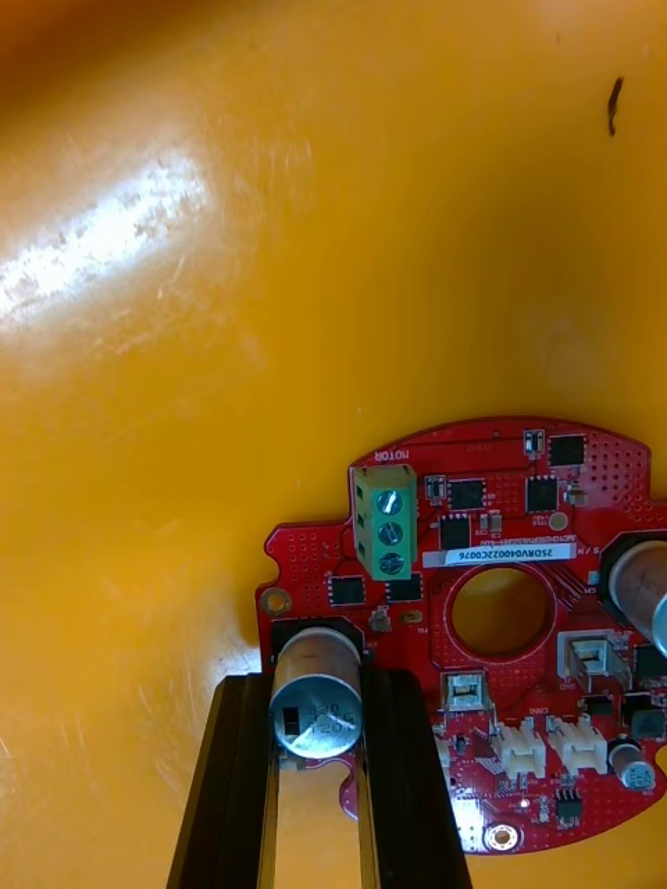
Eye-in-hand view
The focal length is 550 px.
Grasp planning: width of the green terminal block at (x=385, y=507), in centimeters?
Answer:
1 cm, roughly.
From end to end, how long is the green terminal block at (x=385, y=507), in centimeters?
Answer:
Best guess, 2 cm.
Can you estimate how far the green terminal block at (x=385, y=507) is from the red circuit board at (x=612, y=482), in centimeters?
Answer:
About 4 cm.
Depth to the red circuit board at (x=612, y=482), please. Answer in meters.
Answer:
Looks like 0.10 m.
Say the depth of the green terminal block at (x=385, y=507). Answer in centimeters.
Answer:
Approximately 10 cm.
